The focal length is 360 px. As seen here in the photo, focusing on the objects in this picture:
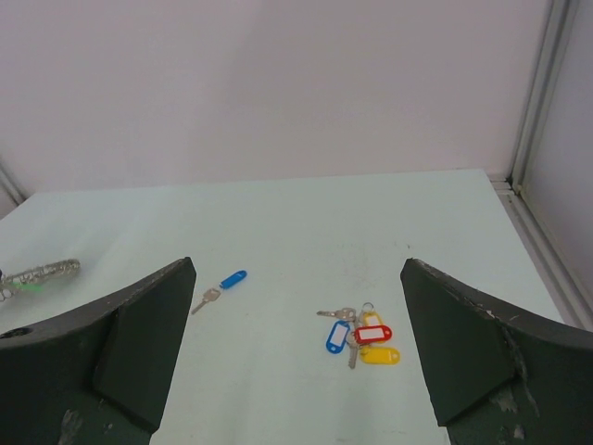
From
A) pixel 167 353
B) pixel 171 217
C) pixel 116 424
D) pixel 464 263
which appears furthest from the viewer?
pixel 171 217

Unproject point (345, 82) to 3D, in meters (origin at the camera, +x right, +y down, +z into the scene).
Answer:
(0.080, -0.257, 0.654)

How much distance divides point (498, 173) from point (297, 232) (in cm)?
43.0

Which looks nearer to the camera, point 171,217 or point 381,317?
point 381,317

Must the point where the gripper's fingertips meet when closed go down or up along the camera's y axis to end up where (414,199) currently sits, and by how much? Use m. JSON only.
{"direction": "up", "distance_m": 0.064}

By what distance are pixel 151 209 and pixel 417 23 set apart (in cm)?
62.2

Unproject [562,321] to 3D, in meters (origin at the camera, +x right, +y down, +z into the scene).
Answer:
(0.330, 0.121, 0.451)

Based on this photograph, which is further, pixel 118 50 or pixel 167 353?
pixel 118 50

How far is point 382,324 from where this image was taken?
0.471 meters

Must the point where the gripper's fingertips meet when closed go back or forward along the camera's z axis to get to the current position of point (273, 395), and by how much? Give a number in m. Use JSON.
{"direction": "forward", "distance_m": 0.275}

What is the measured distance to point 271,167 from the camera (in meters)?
0.789

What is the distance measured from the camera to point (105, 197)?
0.850 metres

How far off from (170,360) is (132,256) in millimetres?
602

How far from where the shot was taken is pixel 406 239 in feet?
1.971

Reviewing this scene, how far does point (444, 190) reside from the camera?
27.18 inches

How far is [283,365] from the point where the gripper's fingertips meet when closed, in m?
0.343

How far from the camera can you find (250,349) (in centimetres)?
47.8

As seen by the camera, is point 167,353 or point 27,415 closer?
point 27,415

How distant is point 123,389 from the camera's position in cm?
9.1

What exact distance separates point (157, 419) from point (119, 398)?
29mm

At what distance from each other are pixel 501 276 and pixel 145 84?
71.2 cm

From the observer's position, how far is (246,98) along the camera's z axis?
696mm

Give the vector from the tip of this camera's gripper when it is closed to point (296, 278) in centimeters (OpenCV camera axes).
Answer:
(-0.6, 6.7, 41.6)

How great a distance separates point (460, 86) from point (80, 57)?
710mm

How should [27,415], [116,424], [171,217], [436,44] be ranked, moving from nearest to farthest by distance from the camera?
[27,415], [116,424], [436,44], [171,217]

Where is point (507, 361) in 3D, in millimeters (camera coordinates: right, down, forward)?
(43, 28, 75)

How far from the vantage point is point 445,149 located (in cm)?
71.2
